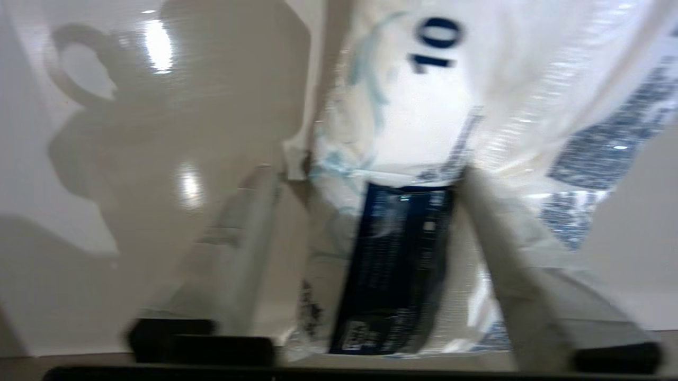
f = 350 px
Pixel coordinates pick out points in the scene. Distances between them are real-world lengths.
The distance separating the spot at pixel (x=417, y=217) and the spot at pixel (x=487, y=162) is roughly 2.6 cm.
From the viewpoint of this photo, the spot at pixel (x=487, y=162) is 9.8 cm away.
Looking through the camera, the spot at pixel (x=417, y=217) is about 9.5 cm away.
